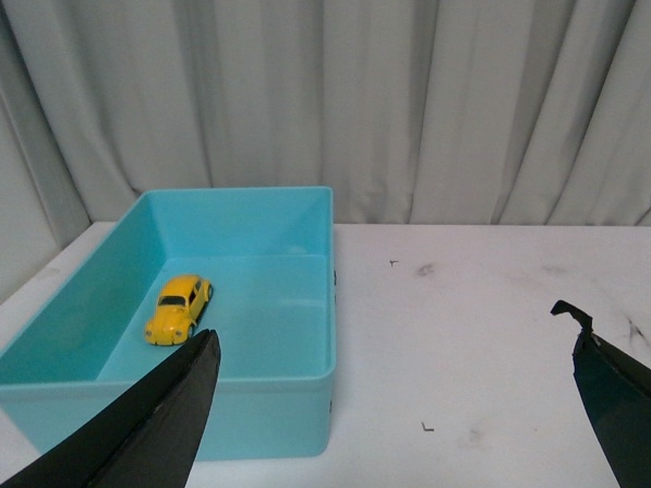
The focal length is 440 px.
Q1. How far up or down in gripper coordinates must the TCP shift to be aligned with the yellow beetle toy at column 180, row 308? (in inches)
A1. down: 8.5

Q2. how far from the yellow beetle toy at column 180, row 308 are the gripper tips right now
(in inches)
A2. 15.5

